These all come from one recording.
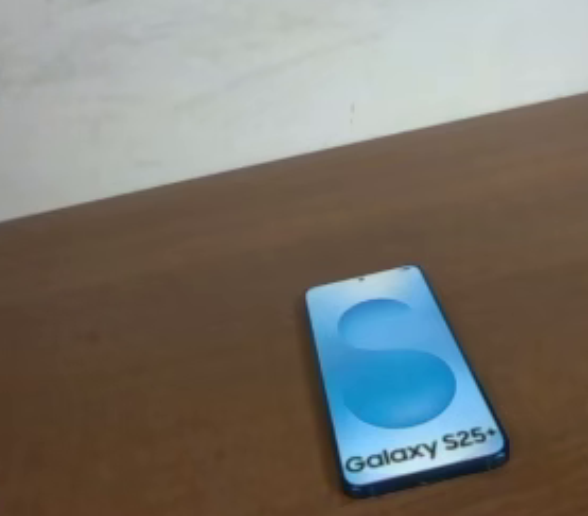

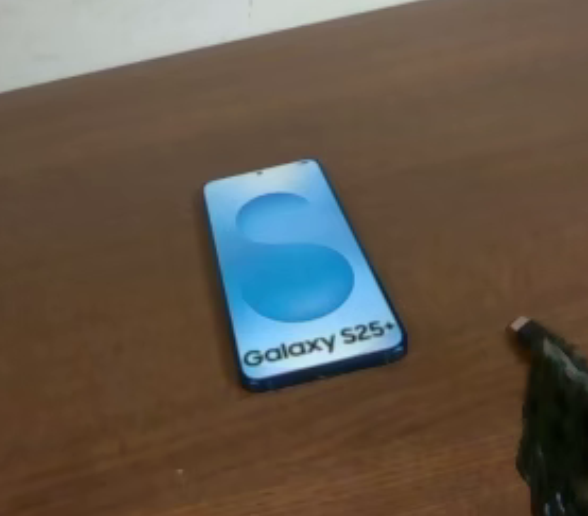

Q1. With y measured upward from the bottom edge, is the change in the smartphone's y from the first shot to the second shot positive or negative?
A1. Positive.

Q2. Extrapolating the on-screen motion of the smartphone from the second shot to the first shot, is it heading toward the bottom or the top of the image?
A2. The bottom.

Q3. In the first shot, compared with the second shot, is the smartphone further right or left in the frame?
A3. Right.

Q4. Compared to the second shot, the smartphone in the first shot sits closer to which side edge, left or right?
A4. Right.

